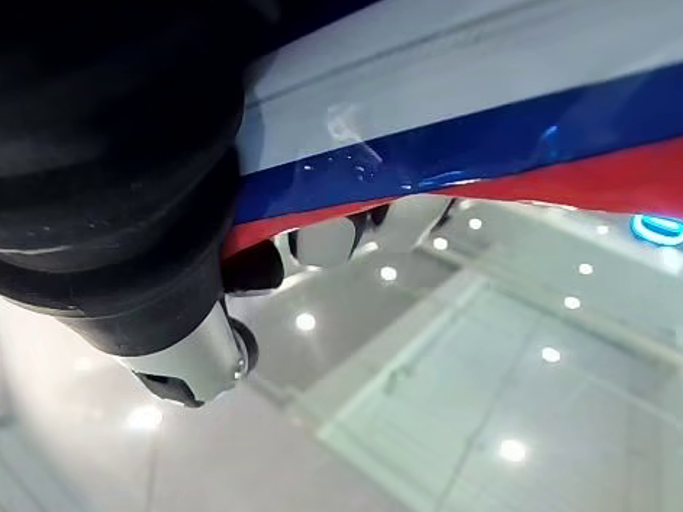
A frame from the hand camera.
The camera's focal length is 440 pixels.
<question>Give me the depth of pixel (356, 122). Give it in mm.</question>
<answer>roughly 67 mm</answer>
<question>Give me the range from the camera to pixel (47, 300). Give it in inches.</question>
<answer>roughly 2.3 in</answer>
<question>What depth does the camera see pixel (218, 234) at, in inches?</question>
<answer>roughly 2.7 in</answer>
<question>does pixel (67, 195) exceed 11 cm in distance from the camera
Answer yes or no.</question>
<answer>no</answer>
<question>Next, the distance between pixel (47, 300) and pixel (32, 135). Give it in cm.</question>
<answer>roughly 2.6 cm</answer>
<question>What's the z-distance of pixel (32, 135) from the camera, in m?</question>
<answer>roughly 0.044 m</answer>
